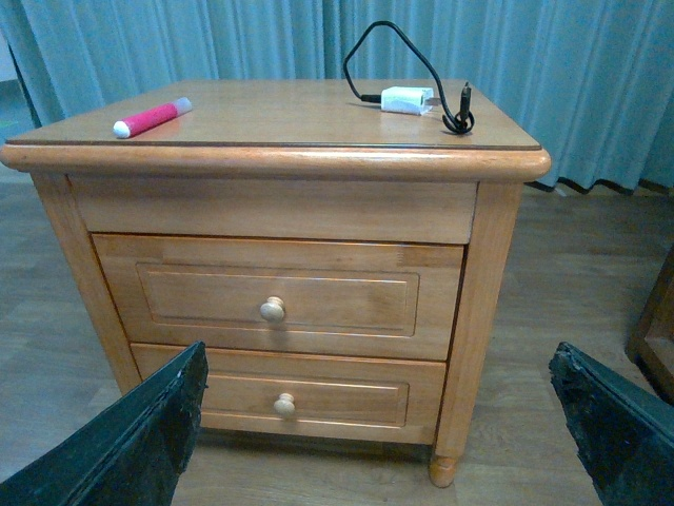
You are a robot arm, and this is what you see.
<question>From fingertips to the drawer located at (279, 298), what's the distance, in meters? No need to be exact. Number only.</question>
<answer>0.34</answer>
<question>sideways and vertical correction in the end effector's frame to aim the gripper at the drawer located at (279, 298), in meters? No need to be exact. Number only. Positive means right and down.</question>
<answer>[-0.07, 0.18]</answer>
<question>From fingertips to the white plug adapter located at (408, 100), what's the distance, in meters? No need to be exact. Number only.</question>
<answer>0.38</answer>
